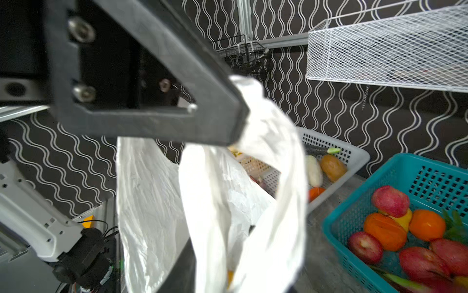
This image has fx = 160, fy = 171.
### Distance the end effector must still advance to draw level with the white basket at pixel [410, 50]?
0.241 m

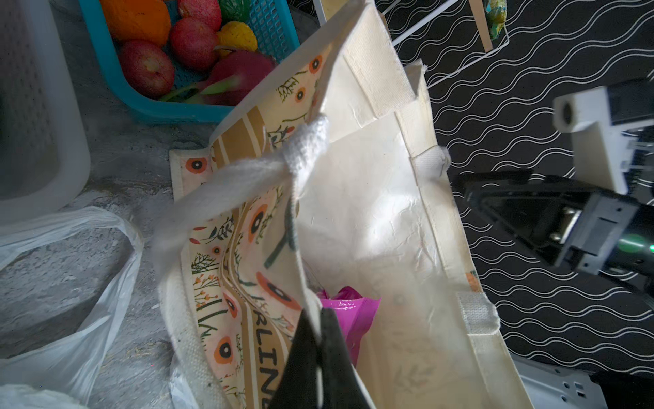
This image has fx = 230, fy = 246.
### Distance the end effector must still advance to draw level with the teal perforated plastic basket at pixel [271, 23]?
0.400 m

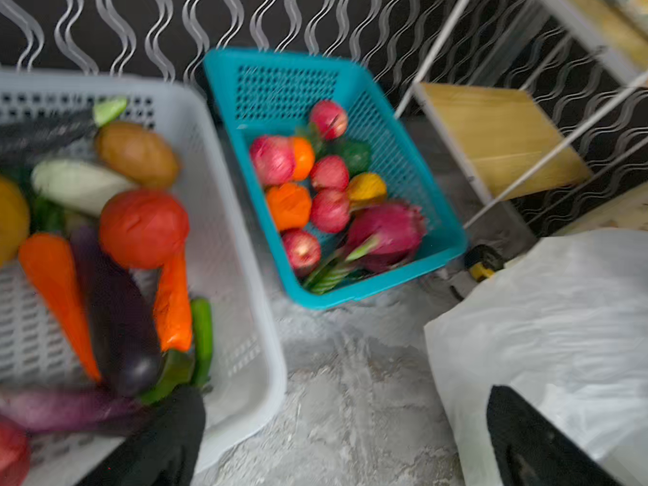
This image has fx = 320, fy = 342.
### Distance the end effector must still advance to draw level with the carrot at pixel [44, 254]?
0.194 m

